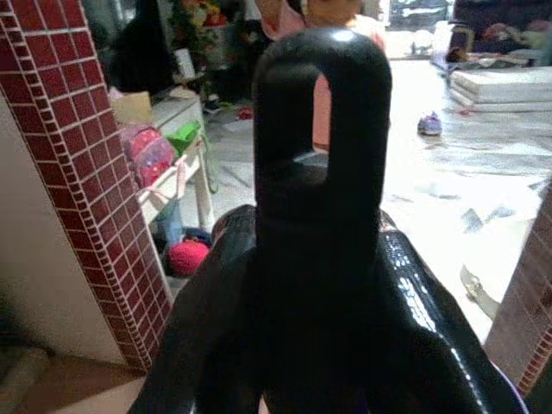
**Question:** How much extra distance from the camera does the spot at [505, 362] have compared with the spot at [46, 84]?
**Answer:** Approximately 239 millimetres.

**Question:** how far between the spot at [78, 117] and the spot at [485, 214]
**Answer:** Straight line: 1487 millimetres.

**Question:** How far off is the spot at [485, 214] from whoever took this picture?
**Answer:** The camera is 1443 millimetres from the spot at [485, 214].

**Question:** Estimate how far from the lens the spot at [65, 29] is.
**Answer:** 598 millimetres, roughly.

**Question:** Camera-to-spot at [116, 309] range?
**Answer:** The spot at [116, 309] sits about 807 millimetres away.

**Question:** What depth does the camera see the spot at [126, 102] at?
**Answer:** It's 1089 millimetres away.

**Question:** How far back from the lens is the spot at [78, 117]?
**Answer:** Maybe 633 millimetres.

